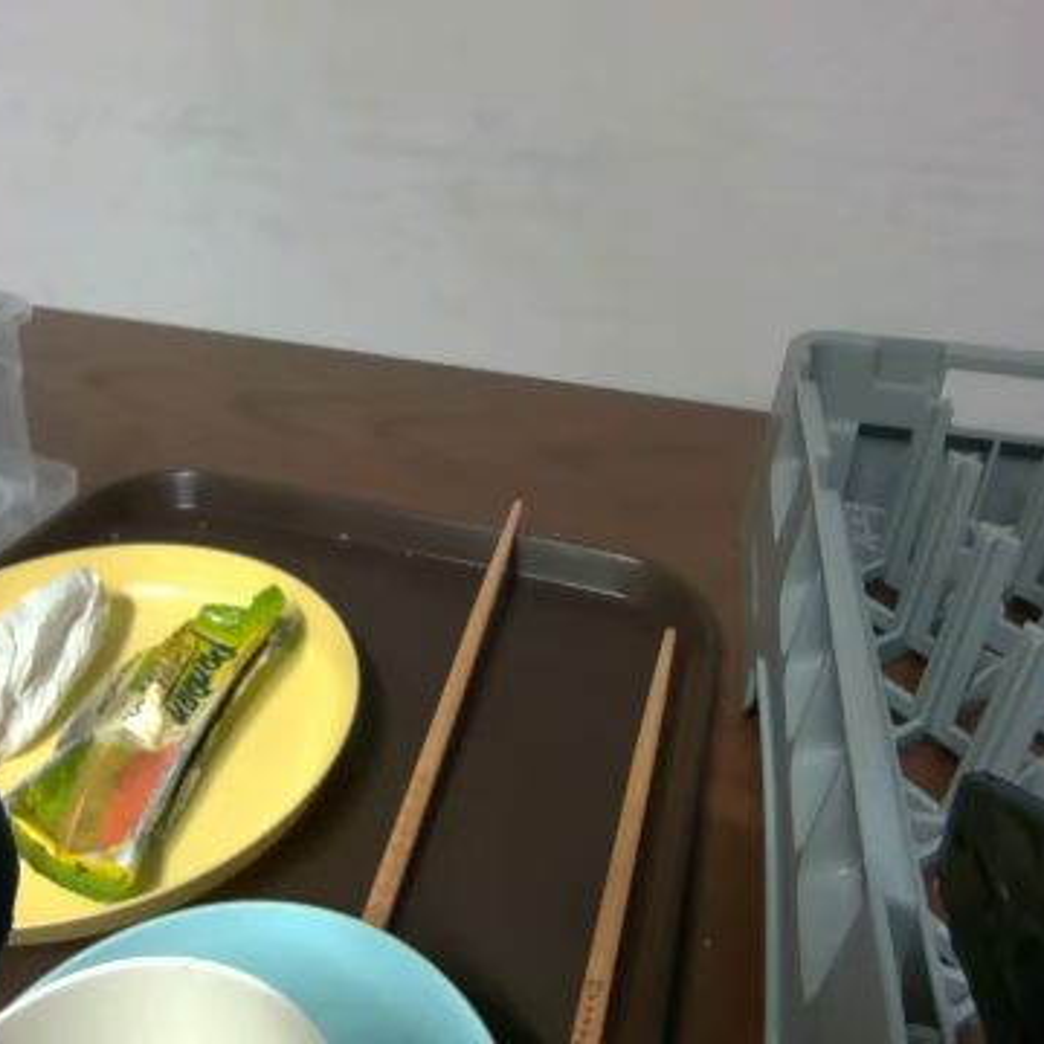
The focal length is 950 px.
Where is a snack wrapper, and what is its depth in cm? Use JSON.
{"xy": [97, 801], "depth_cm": 29.5}
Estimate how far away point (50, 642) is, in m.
0.340
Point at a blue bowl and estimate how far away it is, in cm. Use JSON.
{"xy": [366, 987], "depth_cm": 19.4}
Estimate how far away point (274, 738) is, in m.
0.330
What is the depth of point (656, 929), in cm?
27.1
